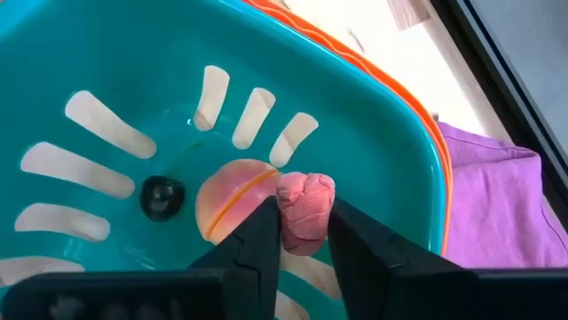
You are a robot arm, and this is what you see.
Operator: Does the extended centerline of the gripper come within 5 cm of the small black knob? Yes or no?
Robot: No.
